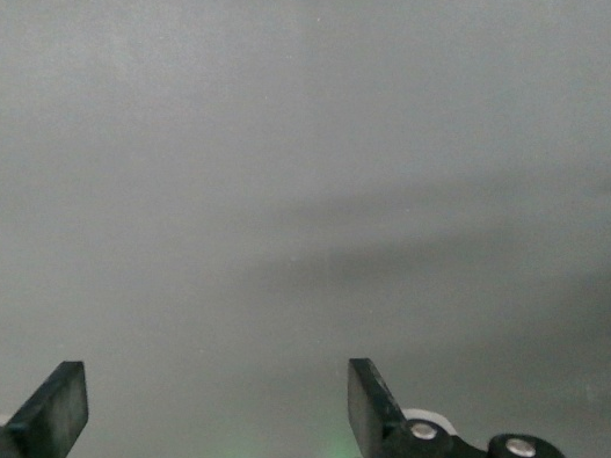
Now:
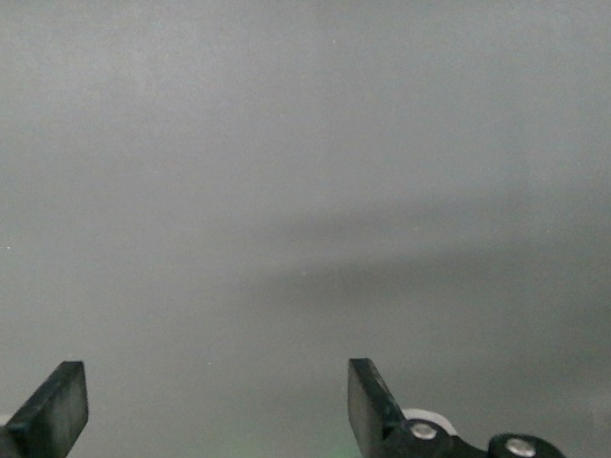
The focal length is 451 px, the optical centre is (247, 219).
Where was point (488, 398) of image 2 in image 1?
[482, 378]
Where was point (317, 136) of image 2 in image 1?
[303, 118]
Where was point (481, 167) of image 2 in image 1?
[472, 146]
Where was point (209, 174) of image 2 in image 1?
[194, 160]
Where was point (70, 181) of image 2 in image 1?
[53, 171]
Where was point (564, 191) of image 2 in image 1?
[556, 169]
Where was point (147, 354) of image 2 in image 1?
[139, 343]
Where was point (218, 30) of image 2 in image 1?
[199, 11]
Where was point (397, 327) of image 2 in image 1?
[389, 310]
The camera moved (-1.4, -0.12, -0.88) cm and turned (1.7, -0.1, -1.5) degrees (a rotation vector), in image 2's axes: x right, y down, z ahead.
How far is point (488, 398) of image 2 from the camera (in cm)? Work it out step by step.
In image 1: (482, 378)
Lens distortion: small
Without the rotation = (482, 378) rotated by (-1.7, 0.1, 1.5) degrees = (481, 400)
Disparity in x = 481 - 488 = -7 px, too small to triangulate
Estimated depth ≈ 63.5 cm
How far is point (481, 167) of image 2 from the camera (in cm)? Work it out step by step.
In image 1: (472, 146)
Lens distortion: small
Without the rotation = (472, 146) rotated by (-1.7, 0.1, 1.5) degrees = (474, 166)
Disparity in x = 474 - 481 = -7 px, too small to triangulate
Estimated depth ≈ 56.5 cm
